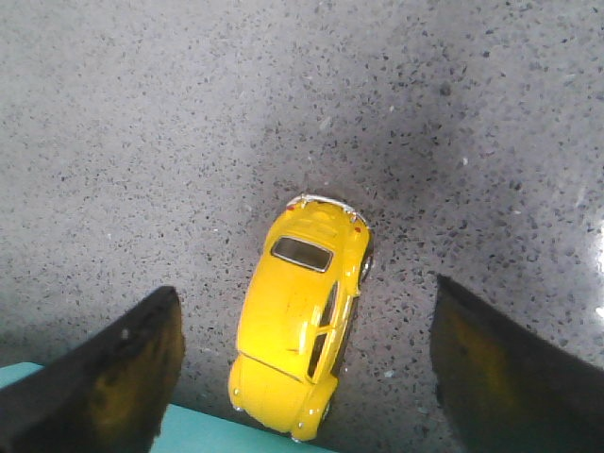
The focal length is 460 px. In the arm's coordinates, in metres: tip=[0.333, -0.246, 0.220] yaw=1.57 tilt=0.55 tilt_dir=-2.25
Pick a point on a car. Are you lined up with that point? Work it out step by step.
Car: pixel (315, 261)
Where the gripper would land: (393, 281)
Offset right in the picture ≈ -0.024 m
Offset up in the picture ≈ 0.010 m
Picture right, in the arm's axes = (cos(yaw), sin(yaw)) = (cos(1.57), sin(1.57)) = (0.001, 1.000)
Picture up, in the arm's axes = (-sin(yaw), cos(yaw)) = (-1.000, 0.001)
Move = offset right × picture right + offset up × picture up = -0.024 × (0.001, 1.000) + 0.010 × (-1.000, 0.001) = (-0.010, -0.024) m
Target = tip + move = (0.333, -0.246) + (-0.010, -0.024) = (0.323, -0.270) m
Length of the move = √((-0.010)² + (-0.024)²) = 0.026 m
Lined up (within 0.02 m)? 0.026 ≥ 0.02, so no
